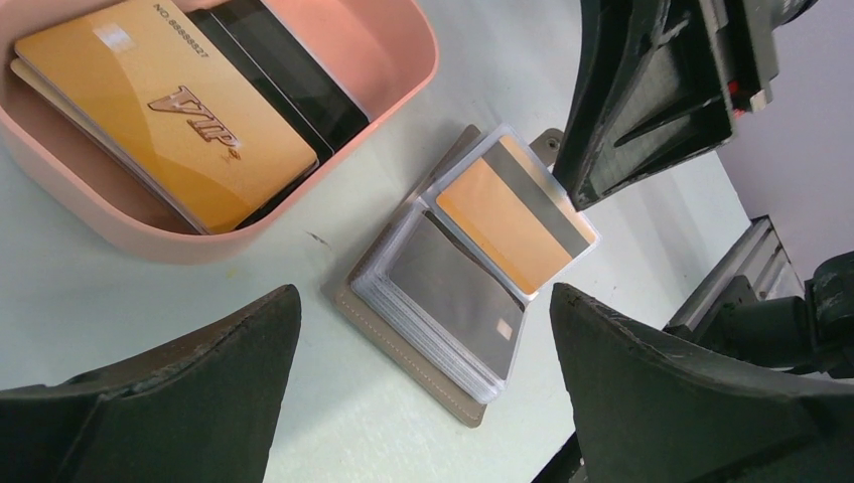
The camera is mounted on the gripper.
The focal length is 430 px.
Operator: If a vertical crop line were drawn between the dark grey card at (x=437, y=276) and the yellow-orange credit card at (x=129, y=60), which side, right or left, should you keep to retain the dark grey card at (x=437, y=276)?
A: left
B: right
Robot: B
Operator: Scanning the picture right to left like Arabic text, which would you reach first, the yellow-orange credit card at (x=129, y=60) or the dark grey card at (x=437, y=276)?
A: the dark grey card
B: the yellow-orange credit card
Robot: A
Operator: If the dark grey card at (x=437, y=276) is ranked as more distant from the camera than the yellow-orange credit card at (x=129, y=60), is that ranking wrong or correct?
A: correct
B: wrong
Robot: A
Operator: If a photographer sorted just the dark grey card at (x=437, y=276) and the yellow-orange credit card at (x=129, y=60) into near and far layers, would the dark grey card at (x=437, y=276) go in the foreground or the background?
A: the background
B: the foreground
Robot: A
